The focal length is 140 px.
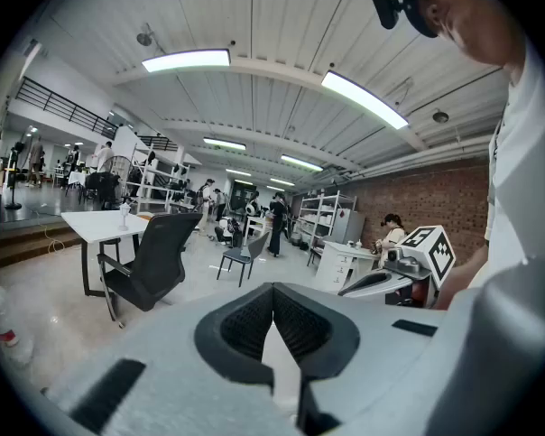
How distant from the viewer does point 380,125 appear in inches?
67.04

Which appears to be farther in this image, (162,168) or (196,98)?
(162,168)

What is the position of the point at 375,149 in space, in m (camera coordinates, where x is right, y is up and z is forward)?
(2.286, 1.507, 2.403)

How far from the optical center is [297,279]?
2332 millimetres

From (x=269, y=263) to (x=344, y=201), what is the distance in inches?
111.06

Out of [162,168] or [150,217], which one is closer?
[150,217]

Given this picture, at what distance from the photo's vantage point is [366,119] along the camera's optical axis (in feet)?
5.586

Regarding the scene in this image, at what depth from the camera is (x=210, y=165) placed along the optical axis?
15.608 ft

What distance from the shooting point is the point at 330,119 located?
2034mm

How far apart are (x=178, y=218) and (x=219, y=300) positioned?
744 millimetres

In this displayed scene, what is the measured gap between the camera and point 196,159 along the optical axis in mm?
4548

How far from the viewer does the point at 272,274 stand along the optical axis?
2.308m

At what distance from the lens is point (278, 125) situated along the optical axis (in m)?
2.666

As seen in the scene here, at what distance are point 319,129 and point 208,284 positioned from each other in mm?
3359

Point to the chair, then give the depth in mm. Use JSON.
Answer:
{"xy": [149, 263], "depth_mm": 584}

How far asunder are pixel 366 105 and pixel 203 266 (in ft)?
10.716

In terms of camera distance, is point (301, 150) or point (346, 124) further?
point (301, 150)

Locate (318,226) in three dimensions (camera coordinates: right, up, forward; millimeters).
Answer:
(1572, -276, 4476)
